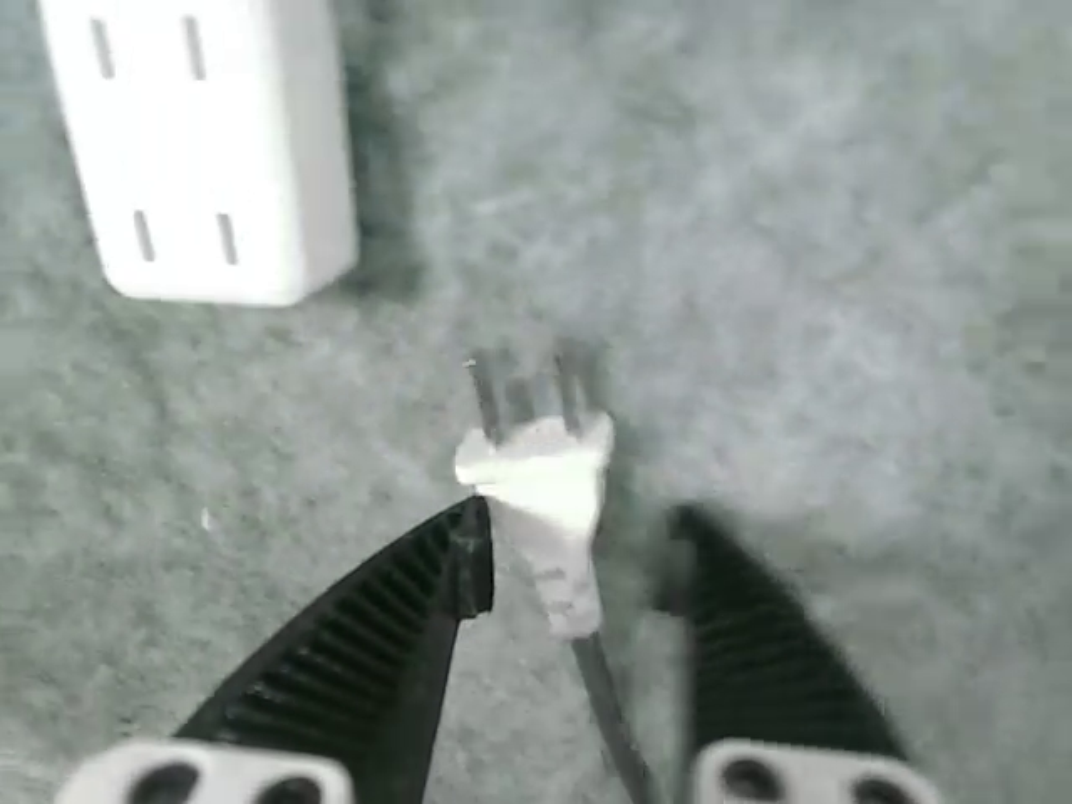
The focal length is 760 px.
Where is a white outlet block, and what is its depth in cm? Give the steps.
Position in the image: (203, 104)
Edge pixels: (76, 160), (346, 135)
Size in the image = √((346 − 76)² + (160 − 135)²) = 271 px
Actual size ≈ 3.6 cm
Distance from the camera = focal length × actual size ÷ size in the image = 760 × 3.6 ÷ 271 = 10.1 cm
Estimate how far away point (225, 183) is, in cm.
10.3
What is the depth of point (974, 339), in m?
0.115
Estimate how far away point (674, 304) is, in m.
0.118
